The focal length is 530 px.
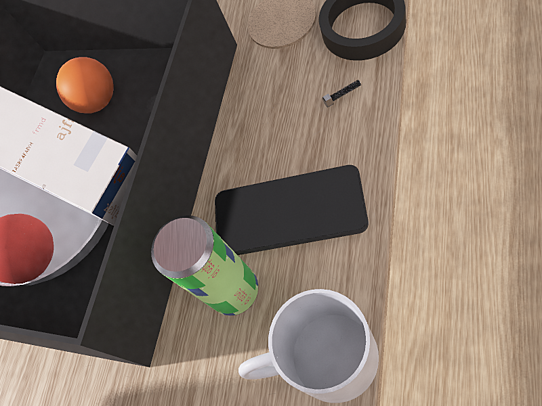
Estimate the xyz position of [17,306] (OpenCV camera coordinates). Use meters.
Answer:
(-0.281, 0.115, 0.590)

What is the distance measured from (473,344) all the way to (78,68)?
900 millimetres

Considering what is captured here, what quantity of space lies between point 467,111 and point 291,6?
0.776 meters

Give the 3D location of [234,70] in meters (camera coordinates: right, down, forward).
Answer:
(-0.045, -0.165, 0.656)

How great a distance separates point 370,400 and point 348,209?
0.180 metres

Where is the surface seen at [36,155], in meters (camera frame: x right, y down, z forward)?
(-0.216, -0.043, 0.490)

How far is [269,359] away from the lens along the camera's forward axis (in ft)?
1.391

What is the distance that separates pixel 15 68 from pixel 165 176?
0.340 m

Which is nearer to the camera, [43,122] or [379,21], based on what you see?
[43,122]

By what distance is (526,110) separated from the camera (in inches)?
49.60

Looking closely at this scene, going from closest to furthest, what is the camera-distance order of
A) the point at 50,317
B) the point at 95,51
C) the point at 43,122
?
1. the point at 43,122
2. the point at 50,317
3. the point at 95,51

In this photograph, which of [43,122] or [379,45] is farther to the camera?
[379,45]

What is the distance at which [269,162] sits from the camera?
1.923 feet

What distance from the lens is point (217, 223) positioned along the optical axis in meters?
0.561

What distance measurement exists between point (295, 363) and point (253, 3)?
0.464 metres

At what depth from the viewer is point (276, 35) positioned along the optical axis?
65.7 centimetres

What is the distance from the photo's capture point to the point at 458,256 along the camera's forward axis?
1.159m

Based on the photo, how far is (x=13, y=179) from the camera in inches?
25.18

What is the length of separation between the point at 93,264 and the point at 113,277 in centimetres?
14.7

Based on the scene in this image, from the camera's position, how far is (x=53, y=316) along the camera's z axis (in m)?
0.572

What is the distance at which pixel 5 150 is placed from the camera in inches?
19.42

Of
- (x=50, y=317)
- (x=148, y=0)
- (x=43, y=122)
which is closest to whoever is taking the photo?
(x=43, y=122)
